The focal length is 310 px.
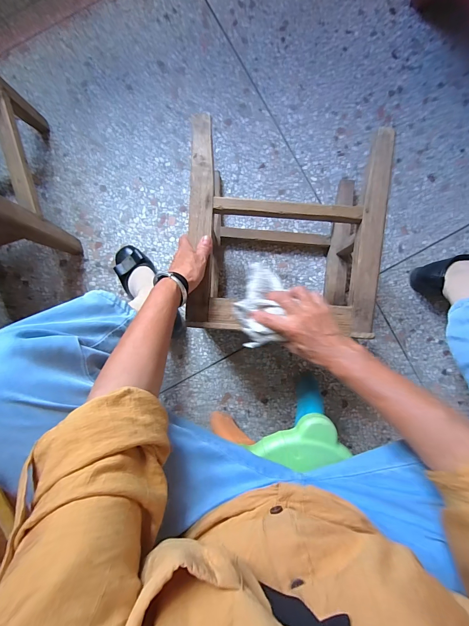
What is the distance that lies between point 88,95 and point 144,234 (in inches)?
14.12

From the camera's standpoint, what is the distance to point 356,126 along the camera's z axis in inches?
27.87

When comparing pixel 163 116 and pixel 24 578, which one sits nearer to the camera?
pixel 24 578

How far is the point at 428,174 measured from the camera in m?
0.700

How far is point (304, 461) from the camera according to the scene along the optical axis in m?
0.467

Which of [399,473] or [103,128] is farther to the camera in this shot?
[103,128]

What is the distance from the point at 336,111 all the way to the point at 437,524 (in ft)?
2.605

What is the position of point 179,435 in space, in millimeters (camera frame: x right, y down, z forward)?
(-65, 143, 359)

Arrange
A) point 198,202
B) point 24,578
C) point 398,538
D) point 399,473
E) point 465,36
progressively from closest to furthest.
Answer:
1. point 24,578
2. point 398,538
3. point 399,473
4. point 198,202
5. point 465,36

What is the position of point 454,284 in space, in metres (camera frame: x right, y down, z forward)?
(0.426, -0.056, 0.595)

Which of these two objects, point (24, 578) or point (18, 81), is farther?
point (18, 81)

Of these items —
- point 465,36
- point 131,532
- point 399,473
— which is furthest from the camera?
point 465,36

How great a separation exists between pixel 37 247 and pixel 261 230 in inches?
20.68

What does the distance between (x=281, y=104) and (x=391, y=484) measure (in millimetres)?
774

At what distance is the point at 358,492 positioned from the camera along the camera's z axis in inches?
14.74

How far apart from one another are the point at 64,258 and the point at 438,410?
0.760m

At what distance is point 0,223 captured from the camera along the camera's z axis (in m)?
0.489

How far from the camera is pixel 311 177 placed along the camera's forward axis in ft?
2.336

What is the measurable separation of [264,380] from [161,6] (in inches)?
35.86

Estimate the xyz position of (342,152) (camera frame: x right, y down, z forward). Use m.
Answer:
(0.249, -0.370, 0.710)

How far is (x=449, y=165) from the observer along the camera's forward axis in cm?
70.2

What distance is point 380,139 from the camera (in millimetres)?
483

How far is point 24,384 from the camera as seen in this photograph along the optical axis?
277mm
